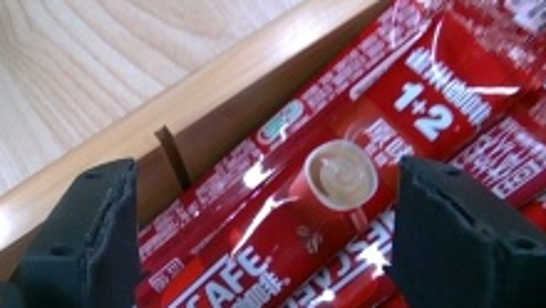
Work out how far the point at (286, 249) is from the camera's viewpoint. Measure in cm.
11.9
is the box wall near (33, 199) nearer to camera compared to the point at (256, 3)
Yes.
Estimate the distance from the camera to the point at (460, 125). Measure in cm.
11.9
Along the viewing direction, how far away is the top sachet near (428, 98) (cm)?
12.1
